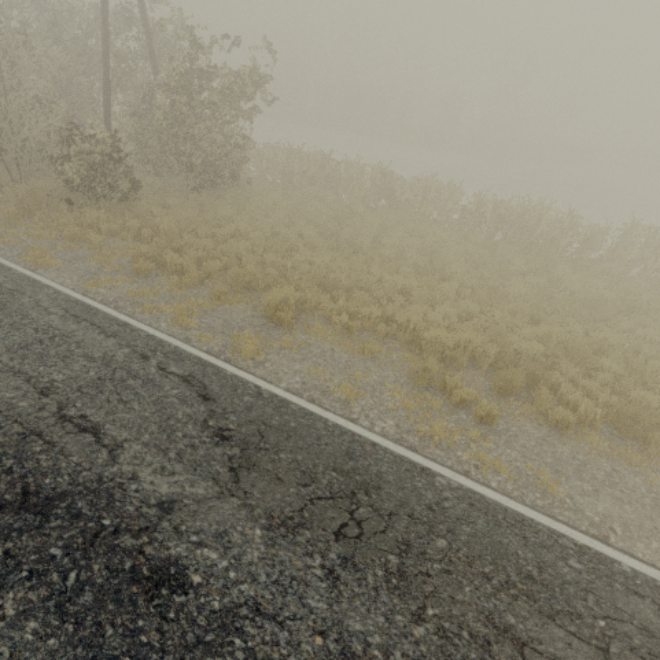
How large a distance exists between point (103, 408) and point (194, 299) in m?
3.92

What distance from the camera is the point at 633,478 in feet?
23.3

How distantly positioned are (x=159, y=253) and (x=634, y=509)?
10.7 m

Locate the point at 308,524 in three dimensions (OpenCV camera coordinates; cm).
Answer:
(-27, 223, 504)

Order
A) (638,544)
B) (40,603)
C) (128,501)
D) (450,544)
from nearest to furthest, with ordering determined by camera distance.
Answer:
(40,603), (128,501), (450,544), (638,544)

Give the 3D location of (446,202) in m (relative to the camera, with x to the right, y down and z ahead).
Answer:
(4.70, -5.25, 18.41)

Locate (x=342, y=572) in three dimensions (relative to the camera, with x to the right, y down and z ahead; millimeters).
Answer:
(110, 2523, 4611)

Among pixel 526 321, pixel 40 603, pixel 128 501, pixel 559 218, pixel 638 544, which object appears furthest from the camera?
pixel 559 218

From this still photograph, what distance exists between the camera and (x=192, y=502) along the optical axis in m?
4.98

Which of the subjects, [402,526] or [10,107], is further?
[10,107]

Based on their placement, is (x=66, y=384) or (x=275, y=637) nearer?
(x=275, y=637)

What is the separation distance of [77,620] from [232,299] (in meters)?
7.04

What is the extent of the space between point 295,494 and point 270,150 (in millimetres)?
19960

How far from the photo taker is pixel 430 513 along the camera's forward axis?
5.54m

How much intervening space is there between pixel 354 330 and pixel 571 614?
5.75 meters

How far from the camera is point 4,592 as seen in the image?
3.82 metres

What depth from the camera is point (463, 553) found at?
5133 millimetres

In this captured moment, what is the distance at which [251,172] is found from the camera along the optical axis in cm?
2164

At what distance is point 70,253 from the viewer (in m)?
10.9

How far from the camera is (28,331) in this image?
7.33 meters

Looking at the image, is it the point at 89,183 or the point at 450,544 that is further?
the point at 89,183

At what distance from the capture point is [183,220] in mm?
13006
